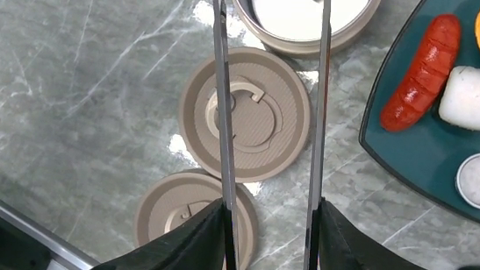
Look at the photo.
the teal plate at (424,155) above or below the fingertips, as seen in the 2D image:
Above
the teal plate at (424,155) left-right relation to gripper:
Right
